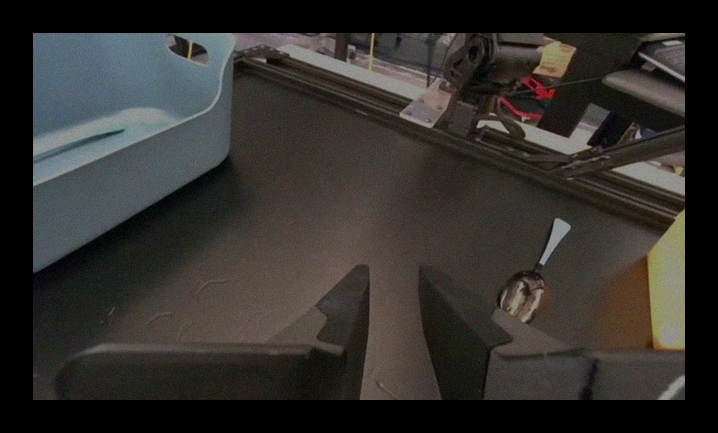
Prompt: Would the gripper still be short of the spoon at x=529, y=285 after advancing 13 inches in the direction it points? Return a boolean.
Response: False

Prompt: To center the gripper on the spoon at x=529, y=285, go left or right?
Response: Pretty sure it's right.

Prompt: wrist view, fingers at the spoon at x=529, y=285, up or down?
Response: Looks like down.

